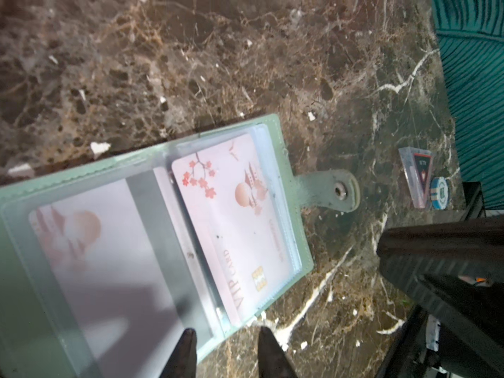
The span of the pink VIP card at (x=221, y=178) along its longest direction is 3.6 in.
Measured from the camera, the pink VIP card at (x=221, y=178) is 5.1 in away.
